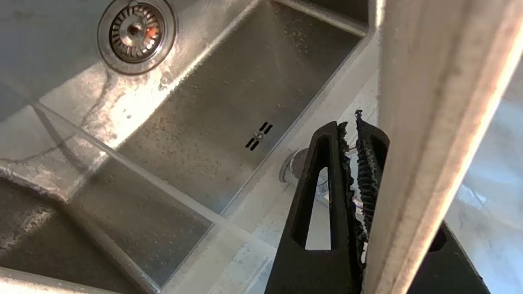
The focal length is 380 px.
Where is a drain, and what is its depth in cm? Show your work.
Pixel: (136, 26)
Opposite edges: (98, 32), (175, 32)
Size in the image = 175 - 98 = 77 px
True size ≈ 10.7 cm
Depth = focal length * true size / size in the image = 380 * 10.7 / 77 = 52.8 cm
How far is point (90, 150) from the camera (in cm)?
52.9
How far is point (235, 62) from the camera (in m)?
0.61
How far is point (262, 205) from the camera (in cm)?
54.3
